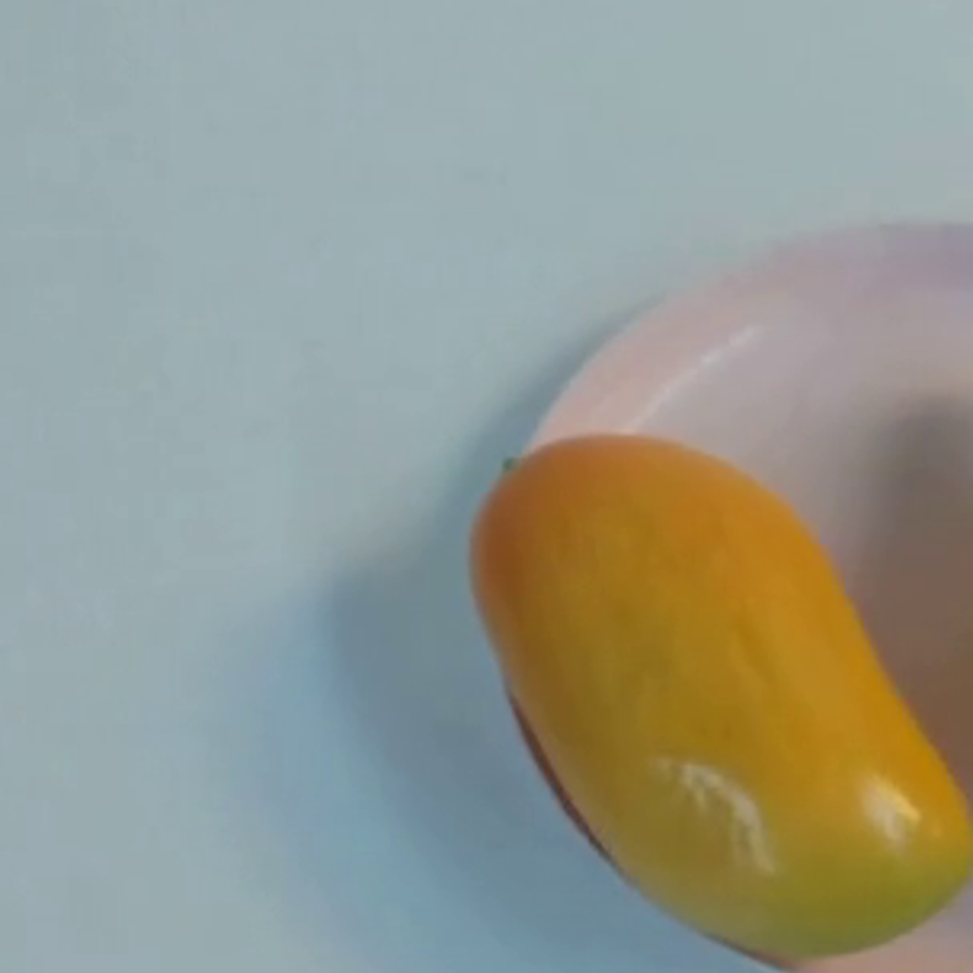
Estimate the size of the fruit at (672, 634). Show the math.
Real span ≈ 11.4 cm
Edge pixels: (564, 442), (850, 949)
Span in pixels = √((850 - 564)² + (949 - 442)²) = 582 px
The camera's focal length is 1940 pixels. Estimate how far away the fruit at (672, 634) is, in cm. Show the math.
Distance = focal length × real span / span in pixels = 1940 × 11.4 / 582 = 38.0 cm
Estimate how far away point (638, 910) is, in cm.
39.0
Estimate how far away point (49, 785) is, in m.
0.41
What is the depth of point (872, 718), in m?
0.35
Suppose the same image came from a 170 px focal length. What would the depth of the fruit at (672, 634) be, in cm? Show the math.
Distance = focal length × real span / span in pixels = 170 × 11.4 / 582 = 3.3 cm
